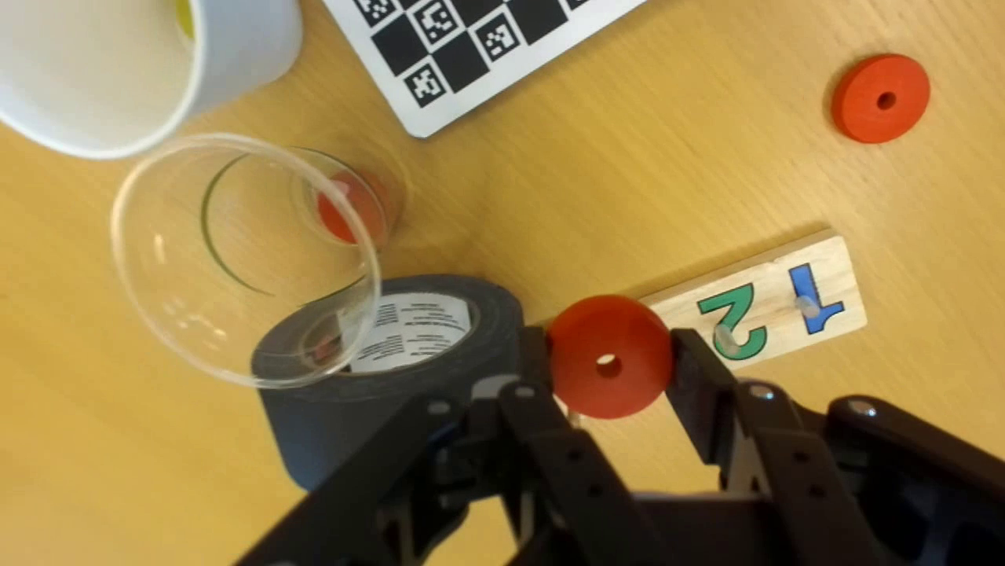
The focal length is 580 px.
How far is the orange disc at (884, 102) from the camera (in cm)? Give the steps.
Real span: about 3.7 cm
Edges: (851, 69), (910, 128)
Span in the image = sqrt((910 - 851)^2 + (128 - 69)^2) = 83 px
Depth = focal length * real span / span in the image = 580 * 3.7 / 83 = 25.9 cm
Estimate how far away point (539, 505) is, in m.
0.097
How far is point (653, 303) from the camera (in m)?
0.298
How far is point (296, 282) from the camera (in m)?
0.325
